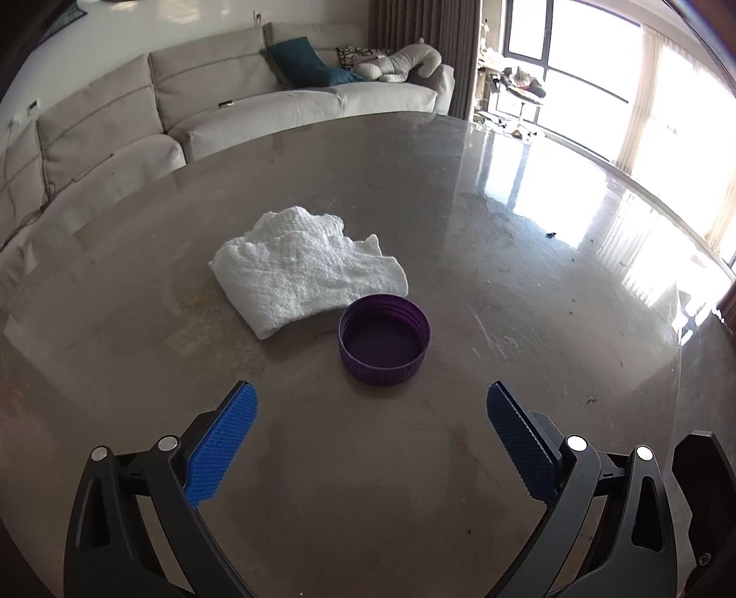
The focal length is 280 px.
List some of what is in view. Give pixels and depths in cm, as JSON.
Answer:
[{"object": "grey table", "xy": [460, 460], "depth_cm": 10.8}, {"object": "purple jar lid", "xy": [385, 339], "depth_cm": 14.5}, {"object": "crumpled white paper towel", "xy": [303, 269], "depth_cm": 15.8}]

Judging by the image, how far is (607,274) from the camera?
0.645 feet

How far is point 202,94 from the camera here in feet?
3.155

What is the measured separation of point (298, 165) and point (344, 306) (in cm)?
25.0

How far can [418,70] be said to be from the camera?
128.3 centimetres

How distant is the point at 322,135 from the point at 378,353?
415 millimetres

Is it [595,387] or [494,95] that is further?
[494,95]

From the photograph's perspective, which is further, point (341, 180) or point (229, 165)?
point (229, 165)

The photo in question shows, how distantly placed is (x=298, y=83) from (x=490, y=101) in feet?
8.447

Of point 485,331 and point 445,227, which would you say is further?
point 445,227

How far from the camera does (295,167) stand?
308 mm

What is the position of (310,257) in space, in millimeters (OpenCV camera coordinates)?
(-35, -30, 163)

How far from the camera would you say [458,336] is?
15.3cm

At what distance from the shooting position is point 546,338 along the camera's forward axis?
151 millimetres

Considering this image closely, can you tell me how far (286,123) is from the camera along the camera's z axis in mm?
930

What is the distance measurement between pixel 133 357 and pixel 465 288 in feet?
0.733

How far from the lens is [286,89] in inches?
48.00

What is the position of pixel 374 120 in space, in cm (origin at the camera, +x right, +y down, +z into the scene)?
(1.0, -38.3, 48.9)
